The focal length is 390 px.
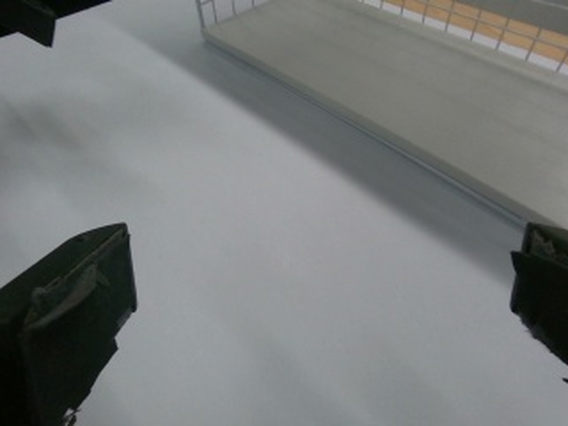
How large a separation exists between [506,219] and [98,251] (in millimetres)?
235

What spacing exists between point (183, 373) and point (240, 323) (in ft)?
0.118

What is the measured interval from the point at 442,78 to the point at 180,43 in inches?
10.21

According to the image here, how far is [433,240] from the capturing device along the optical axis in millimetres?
229

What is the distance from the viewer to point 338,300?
0.208m

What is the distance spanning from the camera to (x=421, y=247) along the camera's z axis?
0.226 m

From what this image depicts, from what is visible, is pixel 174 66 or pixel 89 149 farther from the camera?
pixel 174 66

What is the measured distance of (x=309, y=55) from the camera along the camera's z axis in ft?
1.116

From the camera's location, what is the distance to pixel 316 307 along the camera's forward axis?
20.6 cm

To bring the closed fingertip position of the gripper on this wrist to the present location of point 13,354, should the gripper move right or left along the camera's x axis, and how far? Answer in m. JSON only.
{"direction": "left", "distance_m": 0.049}

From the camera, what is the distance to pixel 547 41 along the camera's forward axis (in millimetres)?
350

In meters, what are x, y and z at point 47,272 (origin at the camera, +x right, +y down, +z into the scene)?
(-0.041, 0.010, 0.068)

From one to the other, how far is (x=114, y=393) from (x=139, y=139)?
7.46 inches

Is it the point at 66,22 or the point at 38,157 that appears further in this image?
the point at 66,22

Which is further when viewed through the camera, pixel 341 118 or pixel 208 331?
pixel 341 118

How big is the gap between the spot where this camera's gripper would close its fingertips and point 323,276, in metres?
0.111

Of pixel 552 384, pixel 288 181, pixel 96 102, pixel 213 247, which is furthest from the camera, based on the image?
pixel 96 102

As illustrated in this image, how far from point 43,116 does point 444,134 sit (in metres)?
0.322

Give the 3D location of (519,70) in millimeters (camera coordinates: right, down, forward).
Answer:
(192, -116, 309)

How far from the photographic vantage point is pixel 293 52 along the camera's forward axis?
1.131 ft

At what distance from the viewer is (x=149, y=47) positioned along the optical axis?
39.5 centimetres

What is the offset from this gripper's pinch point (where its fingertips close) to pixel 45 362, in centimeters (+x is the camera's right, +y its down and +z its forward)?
(-4.7, 1.7, -5.3)

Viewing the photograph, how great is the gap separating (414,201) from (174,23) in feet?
1.103

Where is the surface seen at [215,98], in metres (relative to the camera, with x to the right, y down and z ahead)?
(-0.059, -0.099, 0.333)

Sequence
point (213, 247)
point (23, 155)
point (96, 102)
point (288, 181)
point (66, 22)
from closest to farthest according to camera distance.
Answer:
point (213, 247) → point (288, 181) → point (23, 155) → point (96, 102) → point (66, 22)

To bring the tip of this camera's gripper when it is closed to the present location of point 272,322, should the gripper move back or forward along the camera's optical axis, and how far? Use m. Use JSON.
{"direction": "forward", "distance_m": 0.090}

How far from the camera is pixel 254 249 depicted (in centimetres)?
23.2
